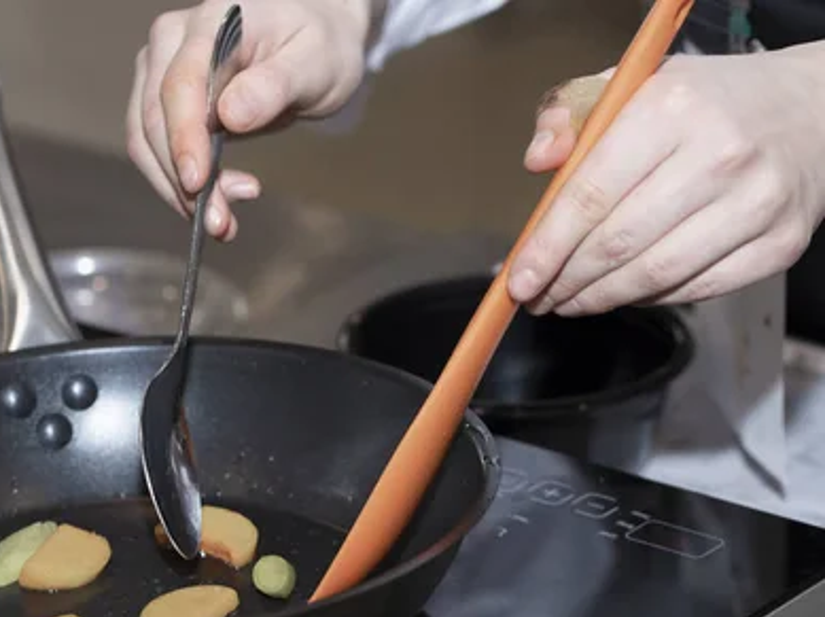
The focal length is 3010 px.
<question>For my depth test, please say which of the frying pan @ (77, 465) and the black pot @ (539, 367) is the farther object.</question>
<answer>The black pot</answer>
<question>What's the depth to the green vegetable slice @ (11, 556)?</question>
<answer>1.14 m</answer>
